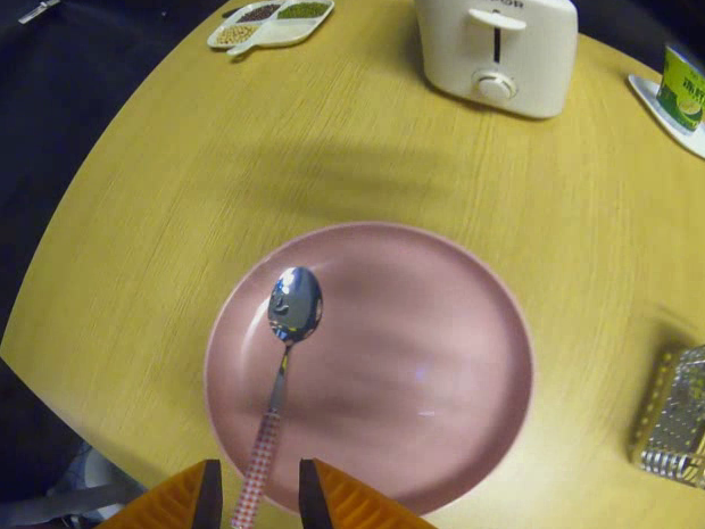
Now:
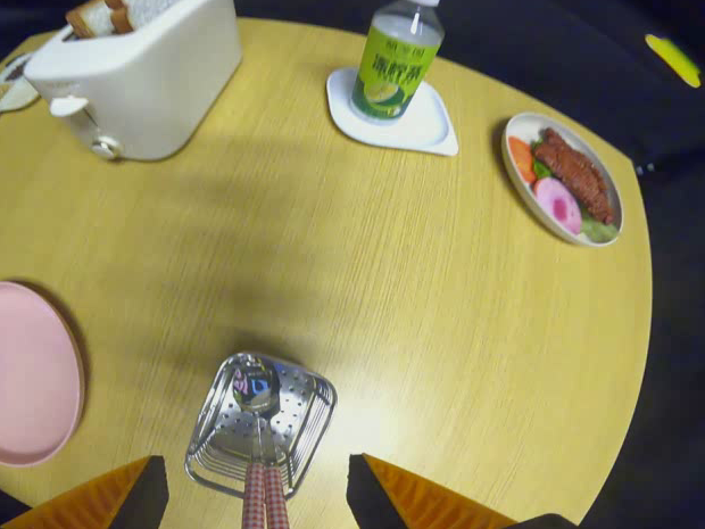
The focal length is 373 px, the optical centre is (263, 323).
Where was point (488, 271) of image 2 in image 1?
out of view
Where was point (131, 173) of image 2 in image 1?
[504, 125]
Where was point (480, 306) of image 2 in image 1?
out of view
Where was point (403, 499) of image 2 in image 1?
on the gripper
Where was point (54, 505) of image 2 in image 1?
on the gripper
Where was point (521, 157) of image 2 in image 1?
out of view
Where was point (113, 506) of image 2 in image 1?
on the gripper
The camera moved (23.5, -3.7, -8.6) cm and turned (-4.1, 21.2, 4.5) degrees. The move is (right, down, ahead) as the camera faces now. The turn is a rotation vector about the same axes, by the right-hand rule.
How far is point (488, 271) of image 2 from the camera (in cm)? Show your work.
Match in image 1: out of view, so can't triangulate
Depth by eye ≈ 31.2 cm
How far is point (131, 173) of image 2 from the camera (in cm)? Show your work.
Match in image 1: (504, 125)
Lens distortion: too large to triangulate
Depth by eye ≈ 34.2 cm
